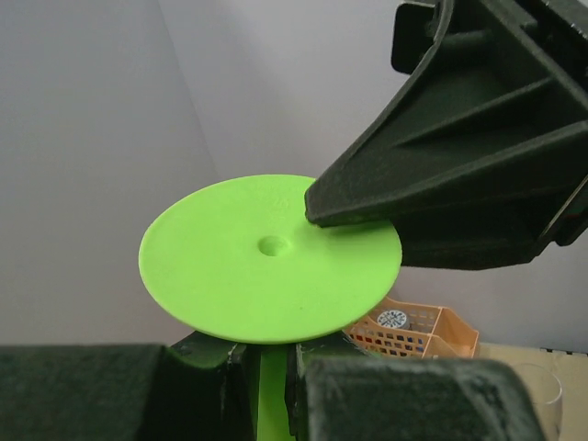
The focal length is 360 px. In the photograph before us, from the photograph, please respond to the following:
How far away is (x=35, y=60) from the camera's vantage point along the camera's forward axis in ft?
1.774

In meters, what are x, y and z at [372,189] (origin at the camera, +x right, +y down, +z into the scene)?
(0.021, -0.010, 0.102)

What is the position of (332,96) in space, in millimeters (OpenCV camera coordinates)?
(63, -239, 674)

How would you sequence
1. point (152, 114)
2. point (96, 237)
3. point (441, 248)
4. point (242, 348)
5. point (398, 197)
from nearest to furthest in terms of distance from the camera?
point (242, 348) → point (398, 197) → point (441, 248) → point (96, 237) → point (152, 114)

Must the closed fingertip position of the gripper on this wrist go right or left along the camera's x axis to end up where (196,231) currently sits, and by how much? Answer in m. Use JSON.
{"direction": "left", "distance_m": 0.022}

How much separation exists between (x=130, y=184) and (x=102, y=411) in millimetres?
715

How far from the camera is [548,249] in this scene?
0.608 m

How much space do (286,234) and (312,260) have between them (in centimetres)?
1.3

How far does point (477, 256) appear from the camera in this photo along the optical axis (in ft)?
0.429

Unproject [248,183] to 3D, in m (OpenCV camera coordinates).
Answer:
(-0.018, -0.014, 0.127)

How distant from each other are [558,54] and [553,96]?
0.019 meters

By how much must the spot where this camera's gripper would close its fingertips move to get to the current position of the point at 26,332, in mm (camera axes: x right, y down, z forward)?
(-391, 134, 369)

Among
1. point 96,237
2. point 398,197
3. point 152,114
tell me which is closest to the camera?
point 398,197

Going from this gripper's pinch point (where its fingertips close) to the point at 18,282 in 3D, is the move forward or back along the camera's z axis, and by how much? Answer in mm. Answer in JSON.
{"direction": "forward", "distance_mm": 364}

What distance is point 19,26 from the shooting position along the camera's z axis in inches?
20.74

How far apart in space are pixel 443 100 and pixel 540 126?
30 millimetres

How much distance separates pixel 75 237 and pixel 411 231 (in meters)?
0.611

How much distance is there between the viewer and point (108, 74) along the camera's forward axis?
64.0cm

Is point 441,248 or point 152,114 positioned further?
point 152,114

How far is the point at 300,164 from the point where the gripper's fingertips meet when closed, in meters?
0.636

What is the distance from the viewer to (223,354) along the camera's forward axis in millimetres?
72

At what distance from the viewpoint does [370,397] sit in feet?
0.101

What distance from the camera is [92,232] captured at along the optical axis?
1.985 feet

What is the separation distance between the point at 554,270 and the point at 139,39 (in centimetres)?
88.9

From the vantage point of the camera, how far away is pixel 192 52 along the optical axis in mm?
761

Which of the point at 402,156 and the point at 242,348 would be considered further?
the point at 402,156
